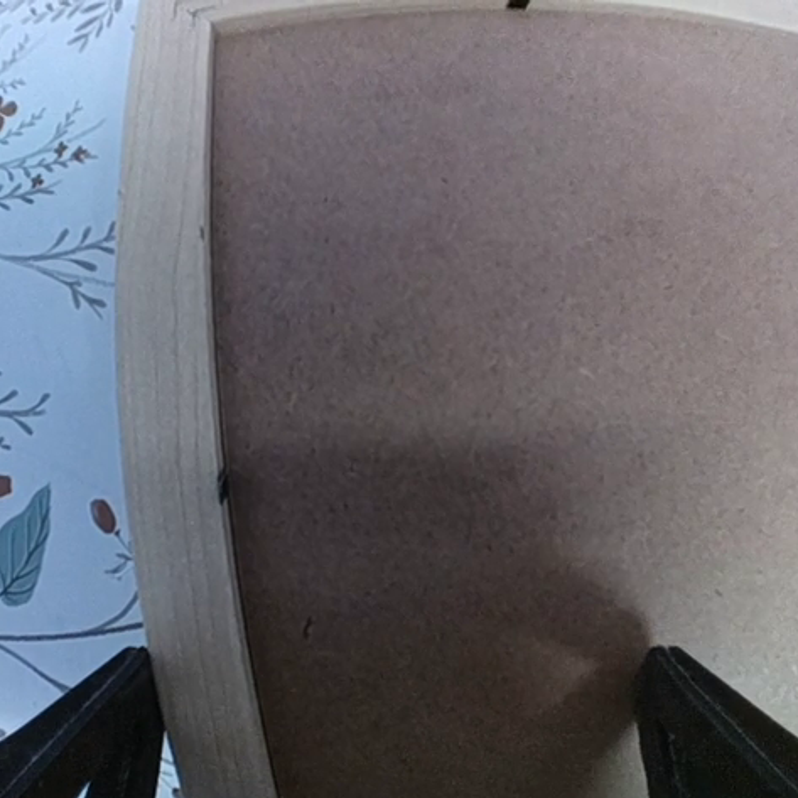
Measured left/right from the fingertips, the brown backing board seen at <579, 287> sits 3.5 cm right.
Along the gripper's pointing direction, the brown backing board seen at <579, 287> lies ahead of the fingertips by 4.5 cm.
The TCP, moving up or down in the tool frame to center on the brown backing board seen at <579, 287>, needs to go 6.0 cm up.
